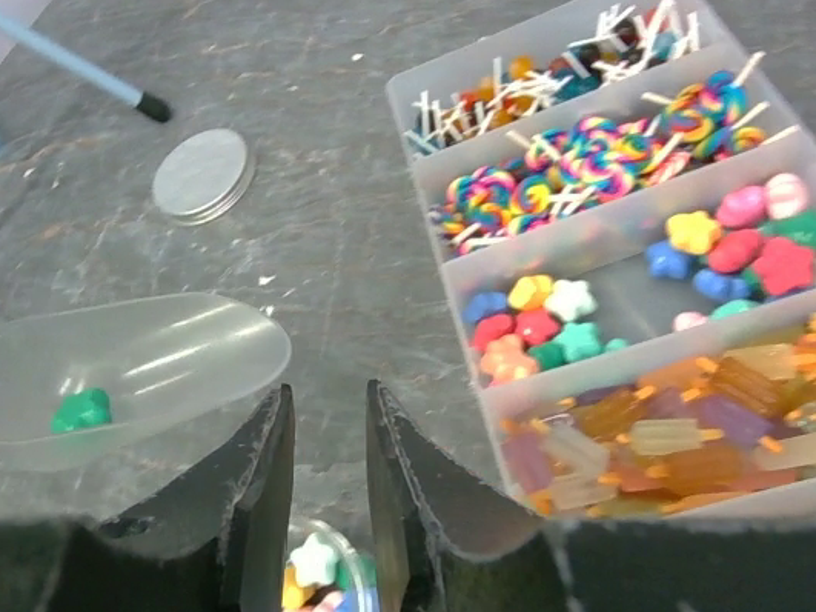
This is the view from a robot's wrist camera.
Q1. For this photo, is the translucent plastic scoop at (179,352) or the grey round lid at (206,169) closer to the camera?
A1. the translucent plastic scoop

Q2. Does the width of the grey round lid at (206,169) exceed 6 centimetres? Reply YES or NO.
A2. YES

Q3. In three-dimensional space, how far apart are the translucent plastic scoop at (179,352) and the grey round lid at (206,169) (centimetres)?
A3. approximately 28.3 centimetres

